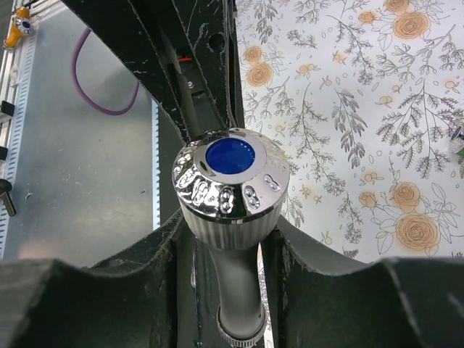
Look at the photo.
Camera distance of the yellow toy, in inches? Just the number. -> 26.7
